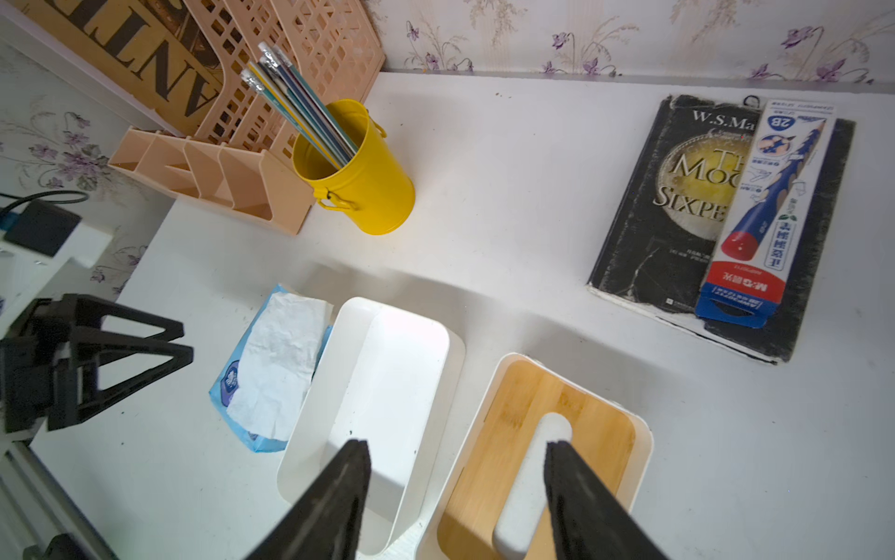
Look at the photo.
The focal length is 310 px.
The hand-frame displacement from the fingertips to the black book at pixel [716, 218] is 24.0 cm right, 0.6 cm up and 21.8 cm forward.
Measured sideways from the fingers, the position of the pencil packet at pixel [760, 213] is 25.6 cm right.
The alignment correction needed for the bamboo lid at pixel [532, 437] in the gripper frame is 7.3 cm right and 16.0 cm down.
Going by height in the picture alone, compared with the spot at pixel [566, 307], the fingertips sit lower.
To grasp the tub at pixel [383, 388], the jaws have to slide left.
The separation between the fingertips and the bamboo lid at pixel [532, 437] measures 22.1 cm.
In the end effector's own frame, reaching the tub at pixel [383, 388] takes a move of 7.6 cm left, 16.8 cm down and 19.6 cm forward.
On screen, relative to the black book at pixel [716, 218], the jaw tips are lower.
